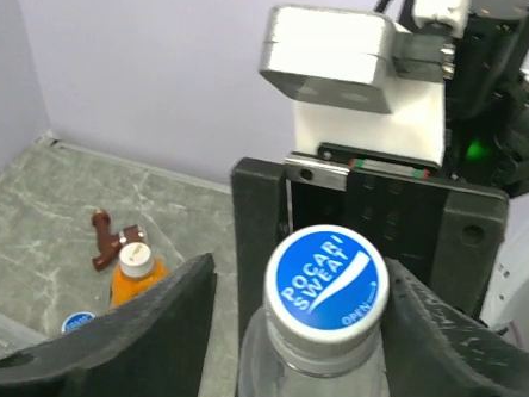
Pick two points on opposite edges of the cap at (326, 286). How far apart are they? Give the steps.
True size ≈ 3.7 cm
Edge pixels: (326, 225), (326, 374)
Size in pixels = 374 − 225 = 149 px
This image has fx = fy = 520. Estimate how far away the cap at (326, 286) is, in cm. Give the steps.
Distance = focal length × true size / size in pixels = 520 × 3.7 / 149 = 12.9 cm
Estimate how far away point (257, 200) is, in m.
0.201
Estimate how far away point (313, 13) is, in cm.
16.3
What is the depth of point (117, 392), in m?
0.072
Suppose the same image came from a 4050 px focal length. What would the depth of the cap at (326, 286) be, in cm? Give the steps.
Distance = focal length × true size / size in pixels = 4050 × 3.7 / 149 = 100.6 cm
